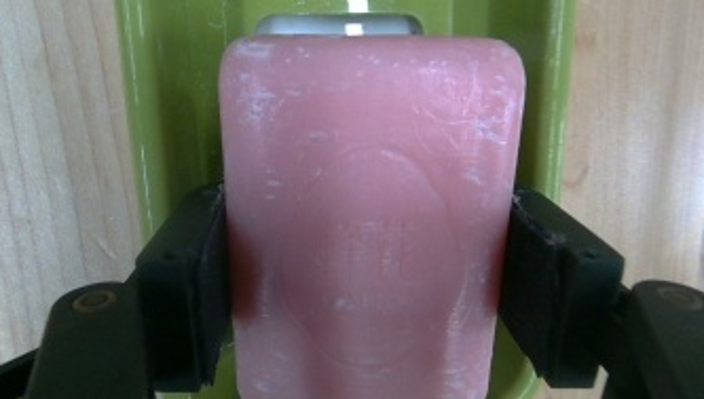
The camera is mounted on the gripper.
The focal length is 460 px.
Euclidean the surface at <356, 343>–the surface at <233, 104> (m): 0.041
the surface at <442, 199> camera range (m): 0.067
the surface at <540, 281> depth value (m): 0.070
